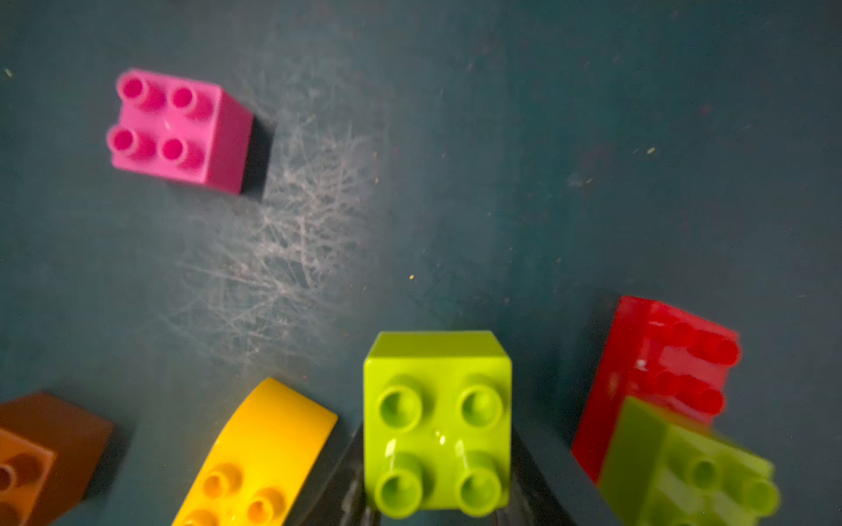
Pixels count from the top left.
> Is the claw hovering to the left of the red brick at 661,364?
yes
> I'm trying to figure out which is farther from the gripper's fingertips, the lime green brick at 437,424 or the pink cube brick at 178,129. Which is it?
pink cube brick
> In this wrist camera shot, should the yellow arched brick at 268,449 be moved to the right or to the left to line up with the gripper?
right
